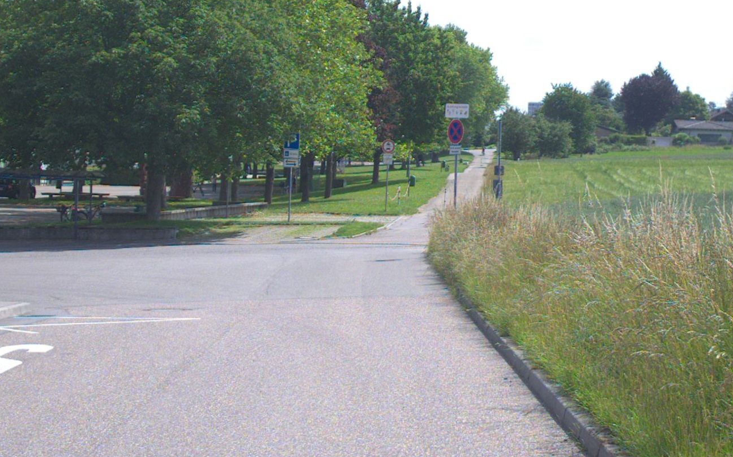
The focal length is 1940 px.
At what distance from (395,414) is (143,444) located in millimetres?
2315

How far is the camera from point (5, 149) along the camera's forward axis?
70329mm

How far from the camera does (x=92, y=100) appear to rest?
217ft

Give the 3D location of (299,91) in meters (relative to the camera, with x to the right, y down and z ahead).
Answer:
(-2.28, -4.67, 66.59)

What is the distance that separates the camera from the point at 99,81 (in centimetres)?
6573

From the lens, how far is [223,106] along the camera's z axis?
214 ft

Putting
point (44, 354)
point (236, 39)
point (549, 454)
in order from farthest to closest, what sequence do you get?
point (236, 39), point (44, 354), point (549, 454)

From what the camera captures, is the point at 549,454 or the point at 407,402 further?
the point at 407,402

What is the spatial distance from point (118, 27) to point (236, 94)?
16.8 ft

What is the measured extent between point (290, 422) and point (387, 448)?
1.49m

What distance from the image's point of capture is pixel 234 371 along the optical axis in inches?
664

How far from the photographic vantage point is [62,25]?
2717 inches

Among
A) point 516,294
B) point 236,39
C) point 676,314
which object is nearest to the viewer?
point 676,314

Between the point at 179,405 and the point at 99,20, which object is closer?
the point at 179,405

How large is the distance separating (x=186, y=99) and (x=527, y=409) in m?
51.6

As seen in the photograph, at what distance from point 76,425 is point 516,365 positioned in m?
5.94

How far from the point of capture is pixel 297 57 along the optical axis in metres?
67.9

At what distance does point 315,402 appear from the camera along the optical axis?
14447 mm

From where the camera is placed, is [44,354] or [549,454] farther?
[44,354]

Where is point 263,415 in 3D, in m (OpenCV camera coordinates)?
(-0.72, 1.30, 13.54)

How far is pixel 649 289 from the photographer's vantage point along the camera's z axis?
12153 mm

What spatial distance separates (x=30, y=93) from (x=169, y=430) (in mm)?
56966

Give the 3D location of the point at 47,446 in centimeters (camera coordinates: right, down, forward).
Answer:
(-194, 132, 1185)
